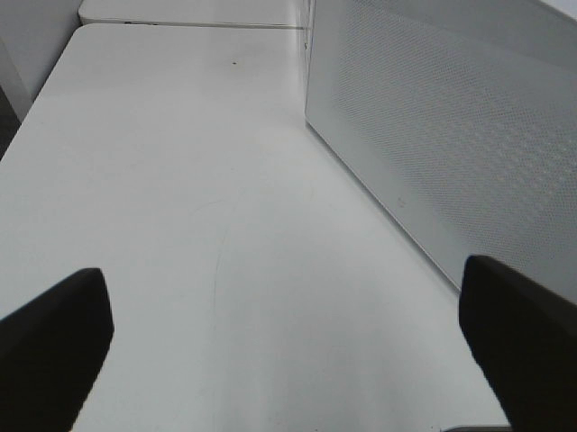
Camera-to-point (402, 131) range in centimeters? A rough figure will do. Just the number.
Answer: 39
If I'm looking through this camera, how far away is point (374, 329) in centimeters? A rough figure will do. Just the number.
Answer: 37
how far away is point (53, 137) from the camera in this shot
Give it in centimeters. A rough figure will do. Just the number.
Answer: 52
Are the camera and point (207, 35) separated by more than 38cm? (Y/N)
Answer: Y
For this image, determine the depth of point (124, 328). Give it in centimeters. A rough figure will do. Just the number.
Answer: 37
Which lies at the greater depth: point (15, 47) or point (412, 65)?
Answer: point (15, 47)
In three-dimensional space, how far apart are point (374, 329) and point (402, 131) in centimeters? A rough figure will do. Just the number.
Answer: 17
